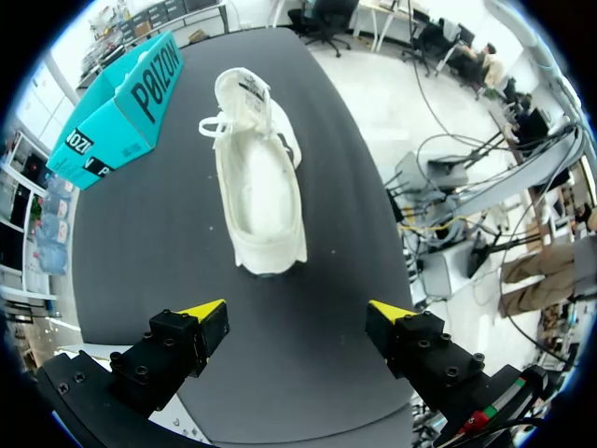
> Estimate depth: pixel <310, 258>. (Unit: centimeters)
Somewhere near 26cm.
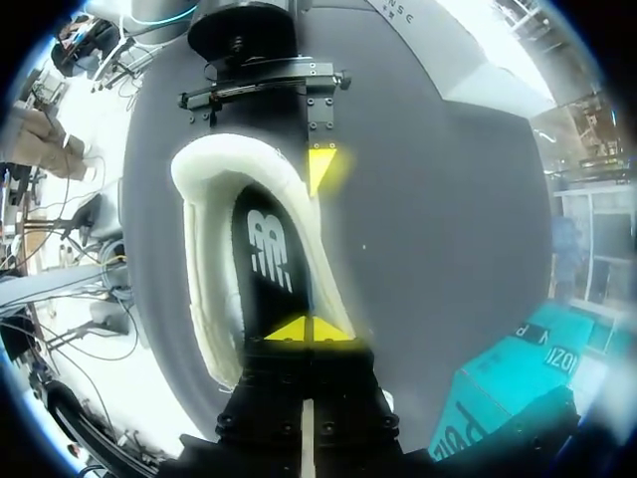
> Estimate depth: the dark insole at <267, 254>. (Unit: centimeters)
Somewhere near 13cm.
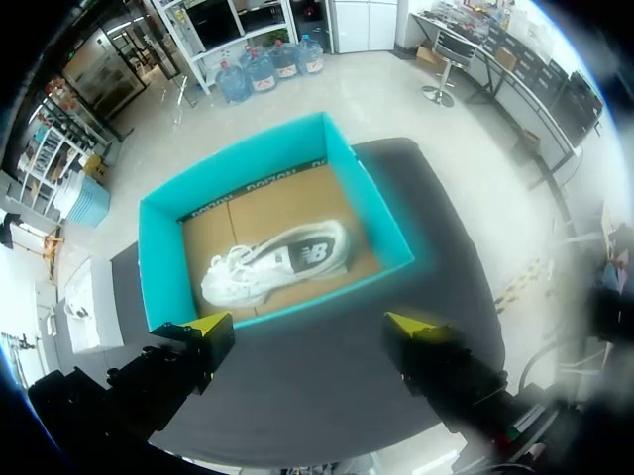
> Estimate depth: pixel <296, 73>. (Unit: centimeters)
Somewhere near 170cm.
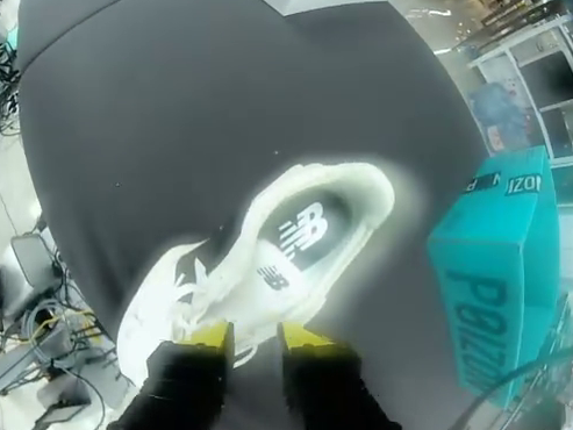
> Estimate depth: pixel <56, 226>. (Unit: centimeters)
Somewhere near 19cm.
